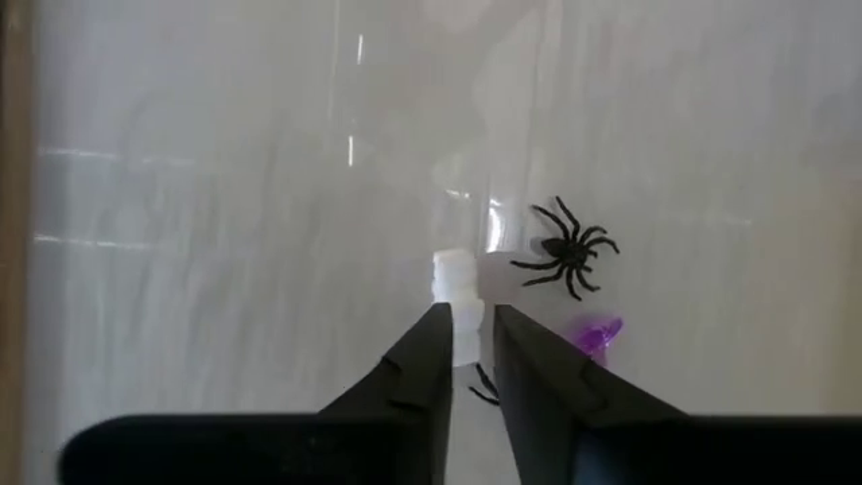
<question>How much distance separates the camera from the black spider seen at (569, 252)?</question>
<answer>Roughly 5.5 inches from the viewpoint.</answer>
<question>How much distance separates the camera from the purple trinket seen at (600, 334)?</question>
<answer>Roughly 5.6 inches from the viewpoint.</answer>
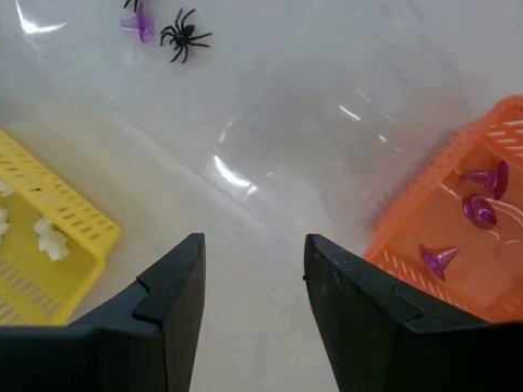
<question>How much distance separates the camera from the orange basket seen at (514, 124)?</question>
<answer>Roughly 6.9 inches from the viewpoint.</answer>
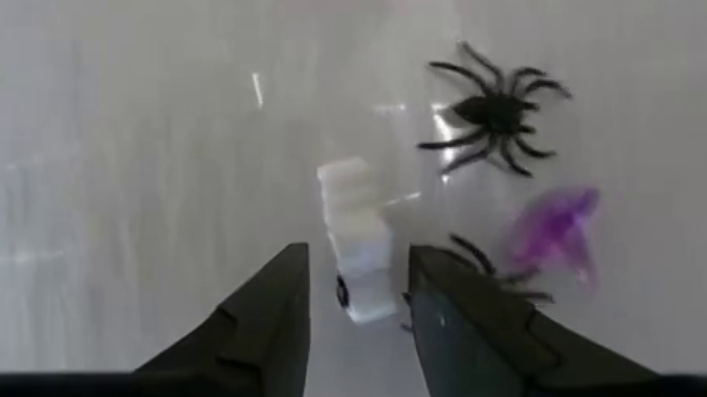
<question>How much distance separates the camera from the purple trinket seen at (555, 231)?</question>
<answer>Roughly 4.6 inches from the viewpoint.</answer>
